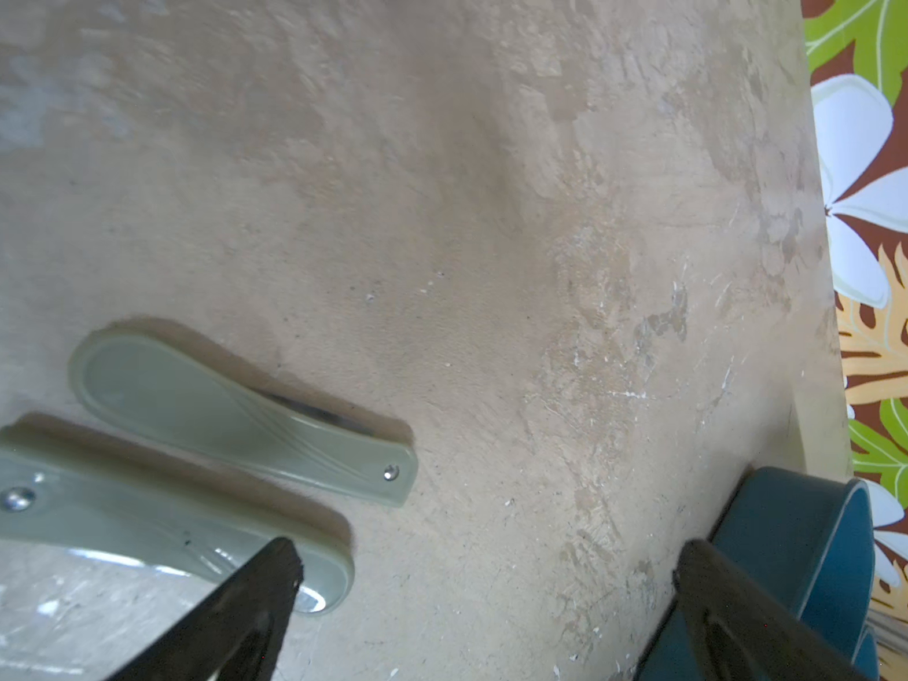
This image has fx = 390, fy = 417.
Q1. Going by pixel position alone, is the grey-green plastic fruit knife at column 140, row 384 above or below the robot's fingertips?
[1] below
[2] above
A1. [2]

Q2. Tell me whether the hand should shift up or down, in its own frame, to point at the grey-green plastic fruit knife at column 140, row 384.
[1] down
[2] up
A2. [2]

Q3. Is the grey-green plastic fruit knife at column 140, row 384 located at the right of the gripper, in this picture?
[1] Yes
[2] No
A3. [2]

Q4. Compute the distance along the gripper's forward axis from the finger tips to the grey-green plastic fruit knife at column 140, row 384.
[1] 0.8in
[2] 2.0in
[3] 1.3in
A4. [1]

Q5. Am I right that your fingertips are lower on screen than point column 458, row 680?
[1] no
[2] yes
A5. [1]

